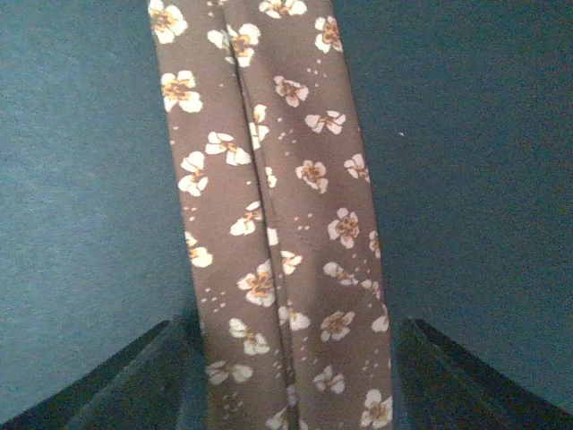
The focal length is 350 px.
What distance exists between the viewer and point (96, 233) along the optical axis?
0.317ft

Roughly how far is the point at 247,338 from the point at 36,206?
2.66 inches

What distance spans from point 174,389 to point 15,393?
59mm

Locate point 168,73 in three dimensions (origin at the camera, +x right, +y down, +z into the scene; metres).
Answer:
(-0.031, -0.039, 0.094)

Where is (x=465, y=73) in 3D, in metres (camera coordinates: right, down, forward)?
(0.058, -0.045, 0.111)

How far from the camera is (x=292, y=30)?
0.312 feet

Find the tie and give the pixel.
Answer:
(277, 224)

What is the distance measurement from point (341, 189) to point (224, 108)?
4.0 cm

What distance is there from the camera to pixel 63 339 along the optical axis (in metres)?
0.097

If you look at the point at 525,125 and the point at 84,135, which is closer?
the point at 84,135

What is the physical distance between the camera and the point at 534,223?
0.118 meters

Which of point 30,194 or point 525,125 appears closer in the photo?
point 30,194

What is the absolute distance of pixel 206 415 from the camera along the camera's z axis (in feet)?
0.320

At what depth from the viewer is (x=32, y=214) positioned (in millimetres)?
94

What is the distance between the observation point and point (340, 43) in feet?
0.331

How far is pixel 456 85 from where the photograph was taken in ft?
0.363

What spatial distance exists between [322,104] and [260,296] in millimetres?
56

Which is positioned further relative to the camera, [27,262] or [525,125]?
[525,125]
